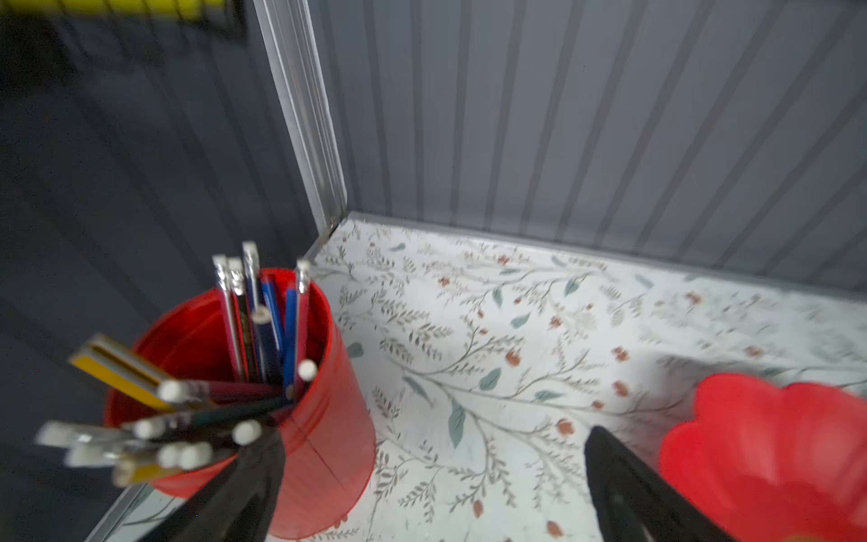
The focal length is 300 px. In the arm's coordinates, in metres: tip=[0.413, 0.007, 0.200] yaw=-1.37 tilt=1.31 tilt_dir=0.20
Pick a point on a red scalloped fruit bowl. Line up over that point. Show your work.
Red scalloped fruit bowl: pixel (766, 461)
Where the gripper would land: below the image
Offset right in the image ≈ 0.278 m
Offset up in the image ≈ 0.051 m
Image right, in the arm's axes = (cos(yaw), sin(yaw)) = (cos(-1.37), sin(-1.37)) = (0.199, -0.980)
Image up, in the arm's axes = (-sin(yaw), cos(yaw)) = (0.980, 0.199)
Move = offset right × image right + offset up × image up = 0.278 × (0.199, -0.980) + 0.051 × (0.980, 0.199) = (0.105, -0.262) m
Target = tip + move = (0.413, 0.007) + (0.105, -0.262) = (0.518, -0.255) m
Distance to move = √(0.105² + (-0.262)²) = 0.282 m
Lined up to begin with (within 0.02 m)? 0.282 ≥ 0.02, so no
